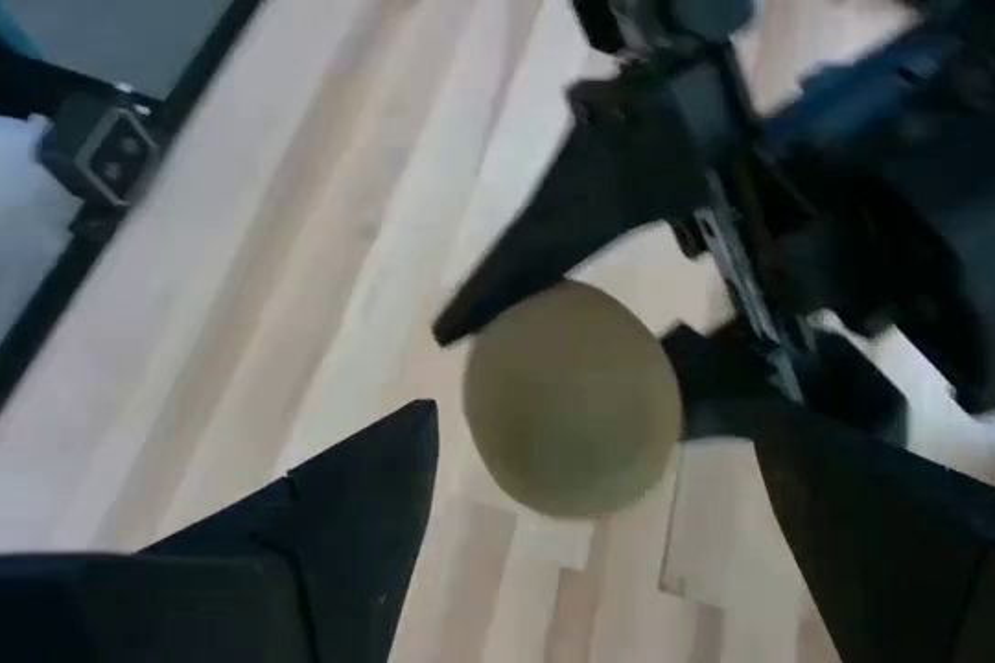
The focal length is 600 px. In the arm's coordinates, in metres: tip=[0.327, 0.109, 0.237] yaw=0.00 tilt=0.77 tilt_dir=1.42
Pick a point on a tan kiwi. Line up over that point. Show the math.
Tan kiwi: pixel (572, 398)
Going straight down, the gripper lands at: (593, 451)
Offset right in the picture ≈ -0.005 m
Offset up in the picture ≈ 0.010 m
Picture right, in the arm's axes = (cos(yaw), sin(yaw)) = (cos(0.00), sin(0.00)) = (1.000, 0.000)
Picture up, in the arm's axes = (-sin(yaw), cos(yaw)) = (0.000, 1.000)
Move = offset right × picture right + offset up × picture up = -0.005 × (1.000, 0.000) + 0.010 × (0.000, 1.000) = (-0.005, 0.010) m
Goal = tip + move = (0.327, 0.109) + (-0.005, 0.010) = (0.322, 0.119) m
Length of the move = √((-0.005)² + 0.010²) = 0.011 m
Lined up to begin with (within 0.02 m)? 0.011 < 0.02, so yes
